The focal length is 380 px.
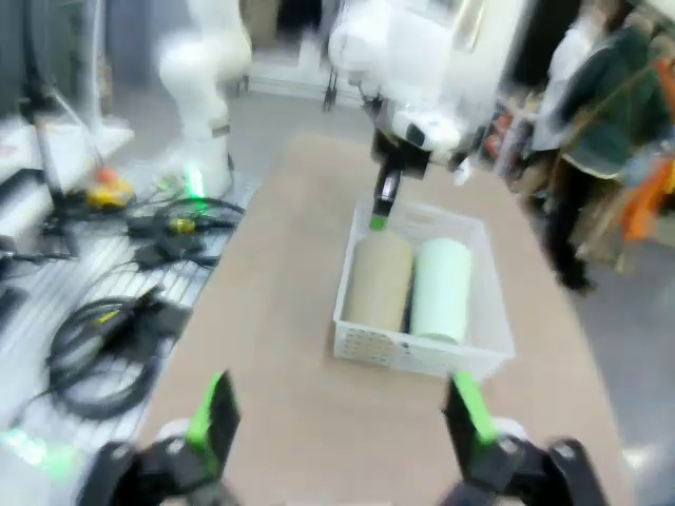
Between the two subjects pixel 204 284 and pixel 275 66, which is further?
pixel 275 66

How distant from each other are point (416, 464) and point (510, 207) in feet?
2.258

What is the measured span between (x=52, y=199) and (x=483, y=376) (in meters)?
0.694

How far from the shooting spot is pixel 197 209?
831 mm

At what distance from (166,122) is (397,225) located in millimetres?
3004

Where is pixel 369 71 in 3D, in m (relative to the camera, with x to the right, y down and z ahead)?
(0.039, -0.251, 0.447)

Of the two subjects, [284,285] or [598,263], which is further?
[598,263]

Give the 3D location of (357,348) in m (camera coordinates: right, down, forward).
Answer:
(0.020, 0.093, 0.432)

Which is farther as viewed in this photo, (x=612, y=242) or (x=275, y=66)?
(x=275, y=66)

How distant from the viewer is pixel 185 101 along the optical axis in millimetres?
706

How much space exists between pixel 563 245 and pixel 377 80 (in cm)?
190.3

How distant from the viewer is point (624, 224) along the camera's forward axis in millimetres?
2174

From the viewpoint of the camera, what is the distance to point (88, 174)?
33.31 inches

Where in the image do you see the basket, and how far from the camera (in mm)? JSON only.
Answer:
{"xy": [417, 353], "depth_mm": 420}

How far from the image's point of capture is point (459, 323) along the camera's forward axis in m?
0.435

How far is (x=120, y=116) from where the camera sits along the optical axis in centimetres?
292.4

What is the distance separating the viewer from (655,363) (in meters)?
1.698

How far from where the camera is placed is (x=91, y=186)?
2.650 feet
